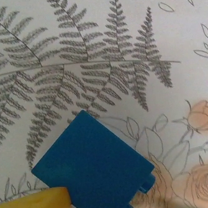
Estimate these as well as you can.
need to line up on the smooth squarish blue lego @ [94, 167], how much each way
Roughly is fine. 2 centimetres to the left / 1 centimetre up
